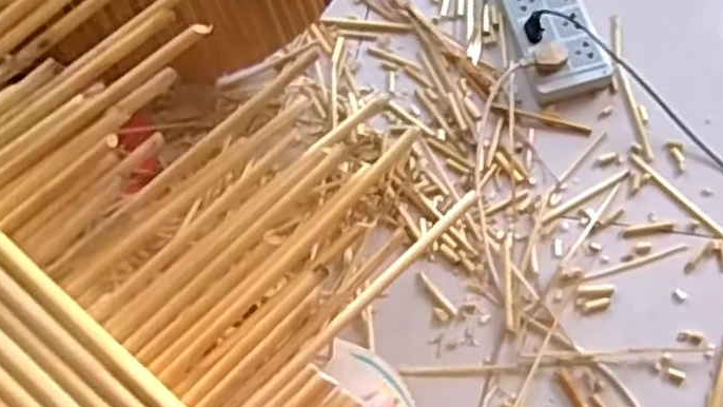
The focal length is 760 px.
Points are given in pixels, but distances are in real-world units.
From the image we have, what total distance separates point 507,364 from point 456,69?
0.36 metres

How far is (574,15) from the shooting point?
914mm

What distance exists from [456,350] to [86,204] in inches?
19.77

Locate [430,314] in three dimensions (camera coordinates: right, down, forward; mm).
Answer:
(79, 117, 828)

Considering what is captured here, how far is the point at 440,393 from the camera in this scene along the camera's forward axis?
806mm

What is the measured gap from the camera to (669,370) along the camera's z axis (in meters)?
0.76

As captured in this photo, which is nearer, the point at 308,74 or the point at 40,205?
the point at 40,205

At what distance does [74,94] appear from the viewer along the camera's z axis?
40.8 cm

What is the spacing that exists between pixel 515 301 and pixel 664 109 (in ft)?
1.00

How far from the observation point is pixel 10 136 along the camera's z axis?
40.9 cm

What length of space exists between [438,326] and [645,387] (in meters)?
0.23

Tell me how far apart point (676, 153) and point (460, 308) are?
0.31 meters

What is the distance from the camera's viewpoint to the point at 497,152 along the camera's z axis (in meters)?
0.89

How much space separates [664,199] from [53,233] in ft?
2.17

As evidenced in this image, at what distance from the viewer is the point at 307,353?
0.37m

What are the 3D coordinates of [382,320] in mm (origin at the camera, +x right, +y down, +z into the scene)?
(29, 122, 838)

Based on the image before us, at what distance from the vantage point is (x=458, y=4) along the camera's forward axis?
97.0 cm

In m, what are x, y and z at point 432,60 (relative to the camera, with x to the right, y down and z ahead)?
(0.092, -0.178, 0.940)

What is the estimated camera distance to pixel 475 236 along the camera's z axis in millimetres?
846
